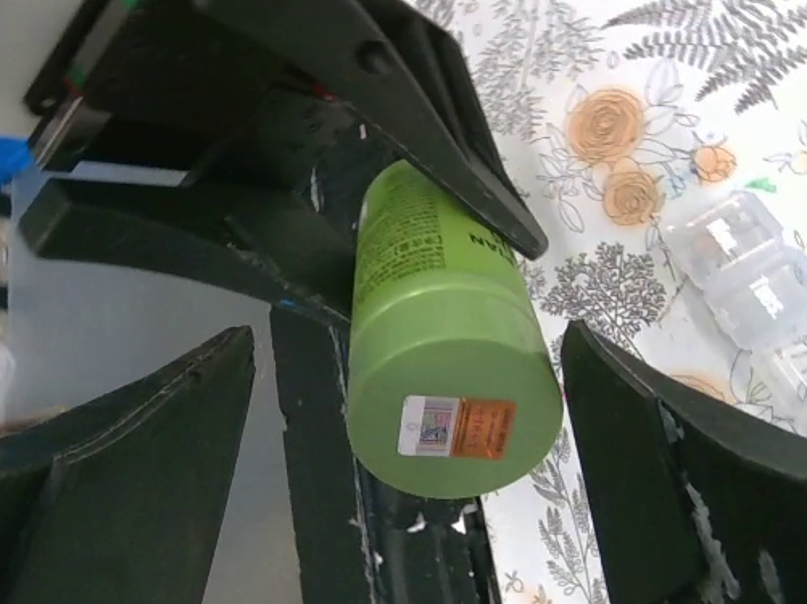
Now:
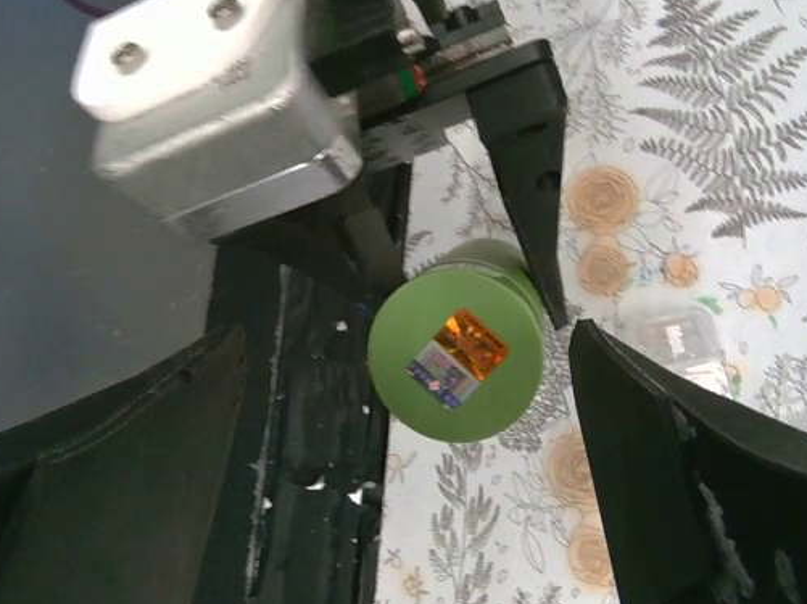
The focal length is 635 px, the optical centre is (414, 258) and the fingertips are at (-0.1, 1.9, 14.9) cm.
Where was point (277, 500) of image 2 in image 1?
[387, 552]
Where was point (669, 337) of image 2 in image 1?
[715, 235]
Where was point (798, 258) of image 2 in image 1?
out of view
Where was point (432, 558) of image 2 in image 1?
[553, 570]
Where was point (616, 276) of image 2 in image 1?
[645, 197]
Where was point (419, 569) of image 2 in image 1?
[543, 587]
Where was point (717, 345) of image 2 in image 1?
[785, 227]
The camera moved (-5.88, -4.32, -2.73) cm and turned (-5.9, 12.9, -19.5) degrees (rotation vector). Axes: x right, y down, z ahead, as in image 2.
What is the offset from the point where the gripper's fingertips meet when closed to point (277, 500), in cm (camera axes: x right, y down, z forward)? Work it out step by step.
Match in image 1: (387, 552)
Lens distortion: small
Corrected for the turn = (387, 552) rotated by (5.9, -12.9, 19.5) degrees = (158, 440)
Parallax in x = 158 - 277 = -119 px
Pixels from centre = 158 - 414 = -256 px
Depth = (focal length · move right - pixels from centre · move ahead) / parallax = (635 · (-5.88) - (-256) · (-2.73)) / (-119) = (-3733.8 - 698.88) / (-119) = -4432.68 / (-119) = 37.2 cm
Right of the camera = (x - centre x) · depth / focal length = (277 - 414) · 37.2 / 635 = -8.0 cm
Down from the camera = (y - centre y) · depth / focal length = (500 - 258) · 37.2 / 635 = 14.2 cm
Offset = (right, down, depth) - fingertips = (-8.0, 14.2, 37.2) - (-0.1, 1.9, 14.9) = (-7.9, 12.3, 22.3) cm
Between the fingers? no
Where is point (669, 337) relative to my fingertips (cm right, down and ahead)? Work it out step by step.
Match in image 1: (715, 235)
Lens distortion: small
Corrected for the turn = (715, 235) rotated by (5.9, -12.9, 19.5) degrees = (559, 246)
Parallax in x = 559 - 669 = -110 px
Pixels from centre = 559 - 414 = 145 px
Depth = (focal length · move right - pixels from centre · move ahead) / parallax = (635 · (-5.88) - 145 · (-2.73)) / (-110) = (-3733.8 - (-395.85)) / (-110) = -3337.95 / (-110) = 30.3 cm
Right of the camera = (x - centre x) · depth / focal length = (669 - 414) · 30.3 / 635 = 12.2 cm
Down from the camera = (y - centre y) · depth / focal length = (337 - 258) · 30.3 / 635 = 3.8 cm
Offset = (right, down, depth) - fingertips = (12.2, 3.8, 30.3) - (-0.1, 1.9, 14.9) = (12.3, 1.9, 15.4) cm
Between the fingers? no
